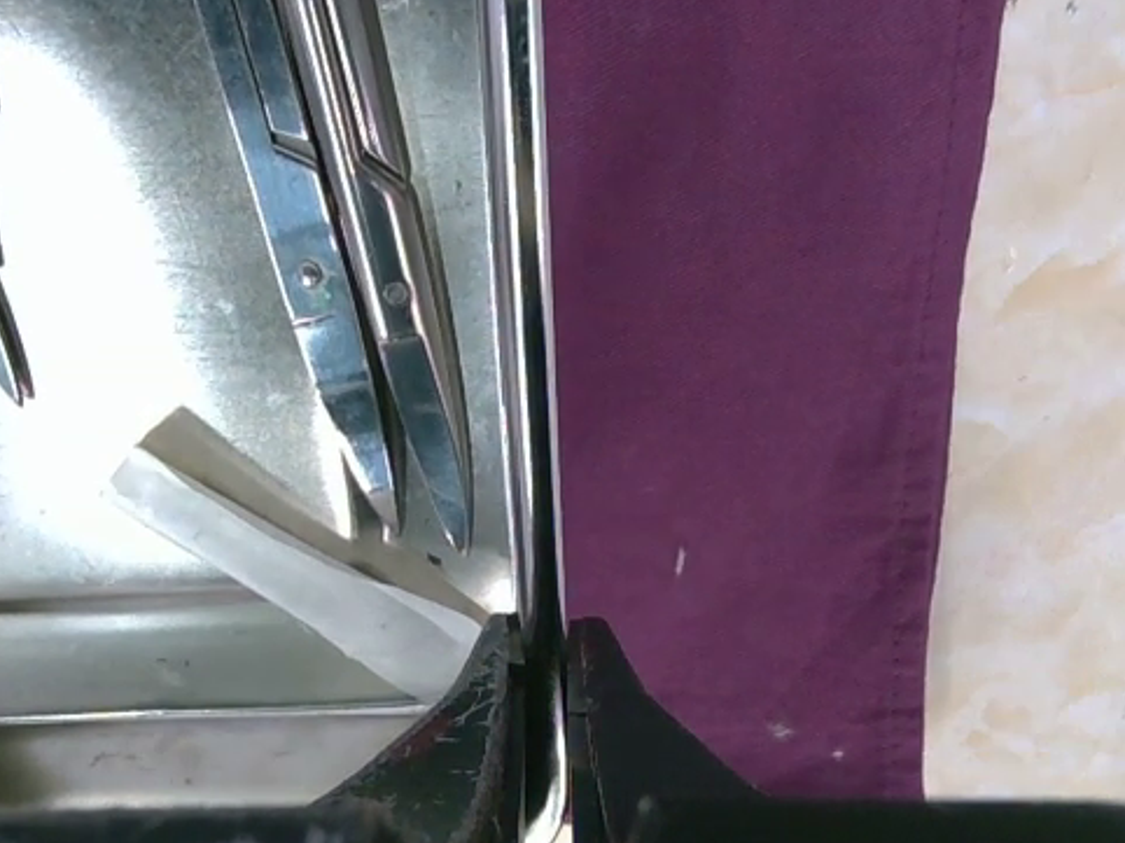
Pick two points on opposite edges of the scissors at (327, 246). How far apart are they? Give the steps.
Real size ≈ 2.5 cm
Opposite edges: (273, 263), (422, 218)
Size in the image = √((422 − 273)² + (263 − 218)²) = 156 px
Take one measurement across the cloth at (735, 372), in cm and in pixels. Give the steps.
Real size ≈ 7.2 cm
Opposite edges: (558, 372), (951, 372)
Size in the image = 951 − 558 = 393 px
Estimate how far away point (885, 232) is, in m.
0.155
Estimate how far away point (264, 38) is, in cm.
13.0
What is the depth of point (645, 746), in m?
0.094
